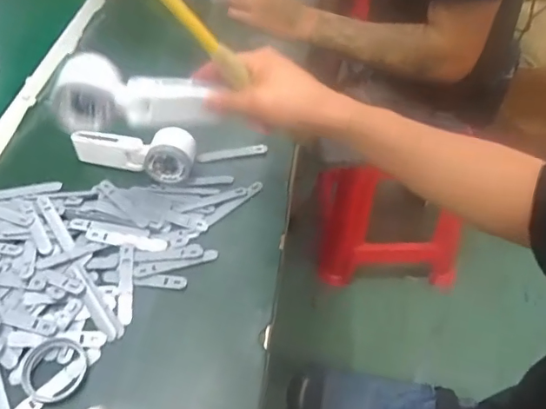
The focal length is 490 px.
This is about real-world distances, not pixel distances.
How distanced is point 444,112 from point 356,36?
1.021 feet

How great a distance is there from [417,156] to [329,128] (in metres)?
0.090

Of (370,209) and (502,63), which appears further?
(370,209)

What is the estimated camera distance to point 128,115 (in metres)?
0.463

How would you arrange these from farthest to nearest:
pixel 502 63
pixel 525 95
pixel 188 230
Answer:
pixel 525 95 > pixel 502 63 > pixel 188 230

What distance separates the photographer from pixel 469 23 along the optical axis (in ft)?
2.303

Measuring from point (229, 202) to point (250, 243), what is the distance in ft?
0.202

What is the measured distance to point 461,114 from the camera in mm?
967

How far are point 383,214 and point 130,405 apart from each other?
87.4 cm

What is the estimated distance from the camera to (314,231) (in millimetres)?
1253

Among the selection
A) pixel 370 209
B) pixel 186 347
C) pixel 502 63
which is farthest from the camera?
pixel 370 209

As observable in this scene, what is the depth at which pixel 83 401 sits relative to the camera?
0.472m

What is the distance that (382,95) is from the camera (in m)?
0.993

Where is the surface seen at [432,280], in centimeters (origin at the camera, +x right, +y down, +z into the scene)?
(44.0, 20.6, 136.1)

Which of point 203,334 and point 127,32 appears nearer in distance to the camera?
point 203,334

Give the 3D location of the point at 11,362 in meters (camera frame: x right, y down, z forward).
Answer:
(-0.255, 0.153, 0.482)

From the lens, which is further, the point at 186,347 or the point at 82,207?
the point at 82,207

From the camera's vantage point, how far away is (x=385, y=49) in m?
0.749

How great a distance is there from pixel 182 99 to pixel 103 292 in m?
0.228

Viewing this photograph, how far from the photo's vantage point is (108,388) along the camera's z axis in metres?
0.477

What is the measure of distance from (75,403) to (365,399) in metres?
0.393

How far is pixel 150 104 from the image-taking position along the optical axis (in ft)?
1.510

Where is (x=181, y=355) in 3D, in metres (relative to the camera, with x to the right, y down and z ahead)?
(-0.092, 0.150, 0.495)
